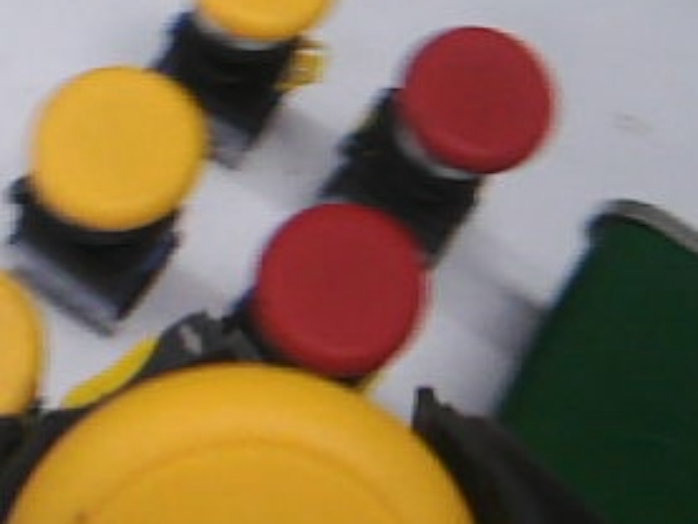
The red button at (477, 91) measures 0.034 meters across.
The camera is separated from the red button at (477, 91) by 0.285 meters.
